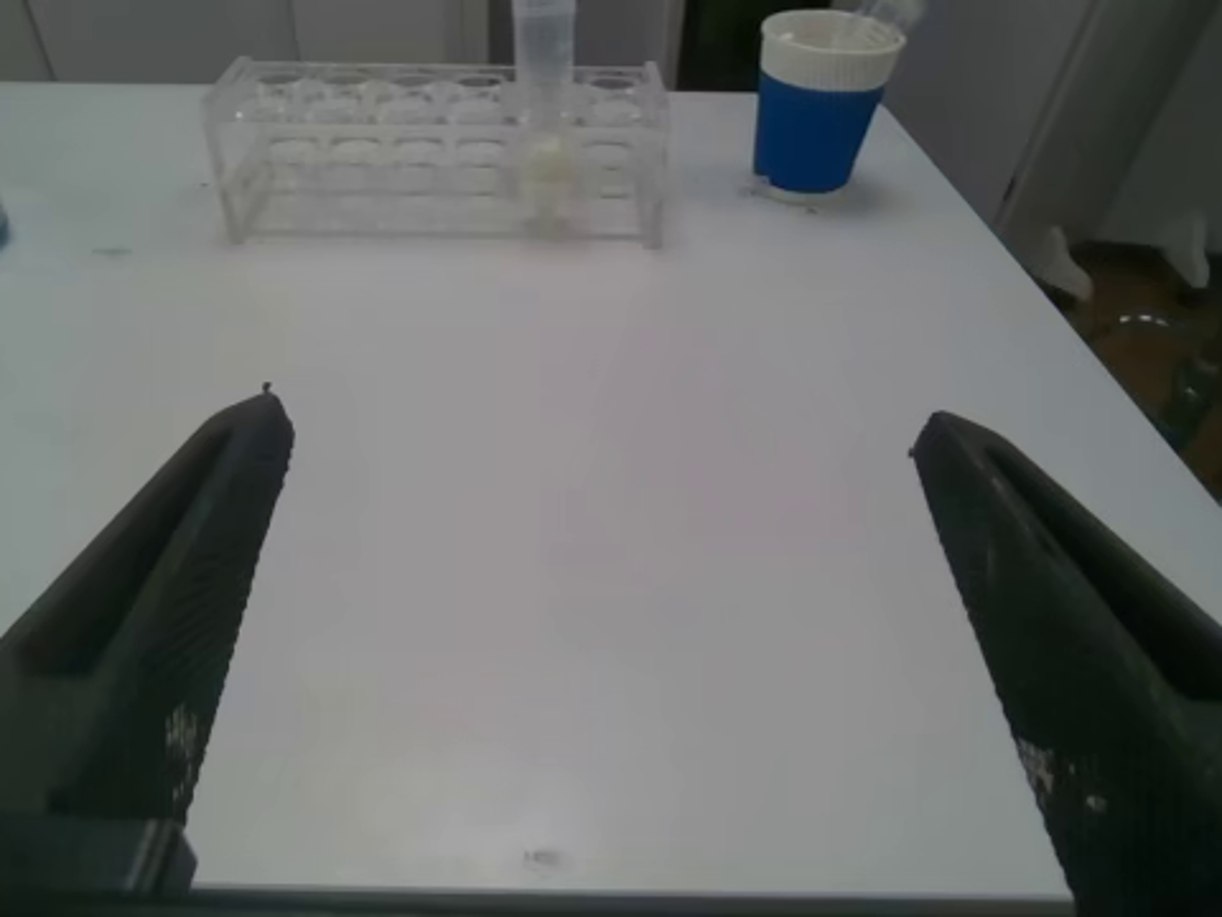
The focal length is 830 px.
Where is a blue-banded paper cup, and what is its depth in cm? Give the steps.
Pixel: (831, 49)
Edges: (760, 103), (874, 110)
Apparent size = √((874 - 760)² + (110 - 103)²) = 114 px
Actual size ≈ 6.2 cm
Distance = focal length · actual size / apparent size = 830 · 6.2 / 114 = 45.1 cm
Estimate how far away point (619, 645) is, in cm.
26.4
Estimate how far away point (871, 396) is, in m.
0.361
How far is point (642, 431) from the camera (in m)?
0.341
